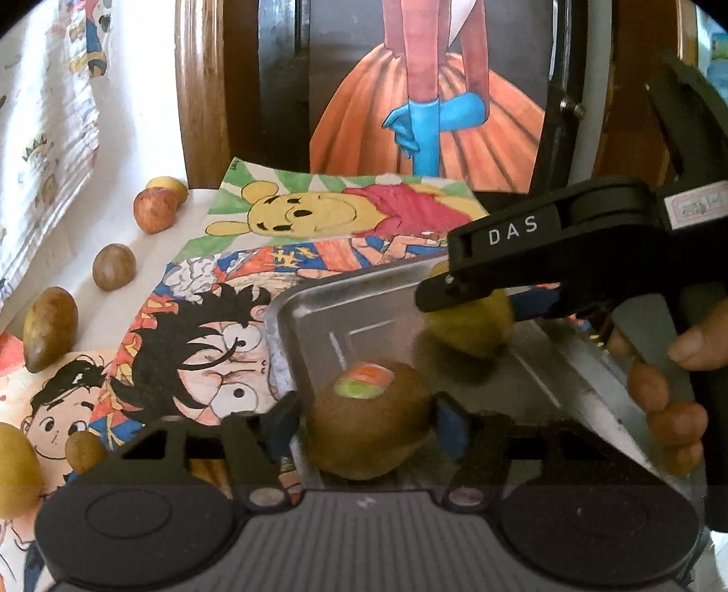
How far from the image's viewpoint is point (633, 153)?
547 mm

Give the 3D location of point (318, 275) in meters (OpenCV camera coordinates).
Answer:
(-0.039, -0.018, 0.287)

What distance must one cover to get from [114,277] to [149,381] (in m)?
0.151

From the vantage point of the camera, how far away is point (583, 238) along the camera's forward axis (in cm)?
9.4

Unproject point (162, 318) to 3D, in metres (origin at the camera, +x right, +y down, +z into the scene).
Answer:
(-0.161, 0.016, 0.238)

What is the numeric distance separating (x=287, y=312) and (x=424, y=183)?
353mm

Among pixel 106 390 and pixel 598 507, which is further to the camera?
pixel 106 390

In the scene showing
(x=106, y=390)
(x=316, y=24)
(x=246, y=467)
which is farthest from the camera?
(x=316, y=24)

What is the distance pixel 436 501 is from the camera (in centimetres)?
5.6

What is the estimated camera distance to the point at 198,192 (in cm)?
46.5

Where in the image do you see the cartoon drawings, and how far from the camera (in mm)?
(318, 213), 412 mm

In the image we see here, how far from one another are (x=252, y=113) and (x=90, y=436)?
597 millimetres

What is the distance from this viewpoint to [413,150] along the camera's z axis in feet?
2.357

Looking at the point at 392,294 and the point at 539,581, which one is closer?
the point at 539,581

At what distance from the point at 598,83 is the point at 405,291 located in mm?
880

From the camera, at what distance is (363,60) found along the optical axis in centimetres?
57.8

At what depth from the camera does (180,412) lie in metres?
0.172

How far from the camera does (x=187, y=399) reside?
18.0cm

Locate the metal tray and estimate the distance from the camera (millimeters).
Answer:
(309, 309), 249 millimeters
